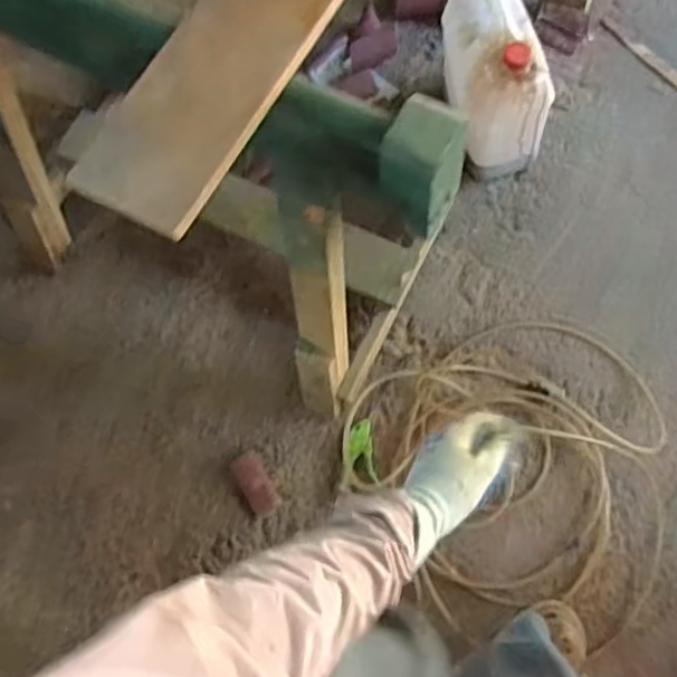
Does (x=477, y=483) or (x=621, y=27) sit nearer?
(x=477, y=483)

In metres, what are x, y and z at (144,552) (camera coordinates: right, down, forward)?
(-0.355, 0.393, 1.336)

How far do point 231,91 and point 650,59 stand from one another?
42.08 inches

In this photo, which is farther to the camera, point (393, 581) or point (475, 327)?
point (475, 327)

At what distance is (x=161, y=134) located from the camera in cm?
70.8

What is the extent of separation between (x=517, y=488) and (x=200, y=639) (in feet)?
3.328

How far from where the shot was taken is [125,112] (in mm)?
719

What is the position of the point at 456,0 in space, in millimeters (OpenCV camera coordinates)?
(201, -575, 1123)

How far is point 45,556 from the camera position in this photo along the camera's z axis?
1351mm

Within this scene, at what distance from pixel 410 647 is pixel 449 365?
25.76 inches

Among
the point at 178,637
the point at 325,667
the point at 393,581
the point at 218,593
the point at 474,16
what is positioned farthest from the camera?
the point at 474,16

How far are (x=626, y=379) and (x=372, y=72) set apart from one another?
0.811 meters

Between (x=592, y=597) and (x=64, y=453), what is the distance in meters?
1.006

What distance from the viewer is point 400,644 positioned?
2.343 ft

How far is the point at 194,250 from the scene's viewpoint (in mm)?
1420

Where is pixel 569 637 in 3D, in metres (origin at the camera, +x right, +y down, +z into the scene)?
(0.381, 0.489, 1.136)

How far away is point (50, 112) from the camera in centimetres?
149.9

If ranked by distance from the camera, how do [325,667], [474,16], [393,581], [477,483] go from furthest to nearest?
[474,16]
[477,483]
[393,581]
[325,667]

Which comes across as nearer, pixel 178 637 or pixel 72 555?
pixel 178 637

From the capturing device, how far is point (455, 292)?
4.382 feet

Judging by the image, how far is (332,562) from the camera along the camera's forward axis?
441 millimetres

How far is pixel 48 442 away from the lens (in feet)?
4.499

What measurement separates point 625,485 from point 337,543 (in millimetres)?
946
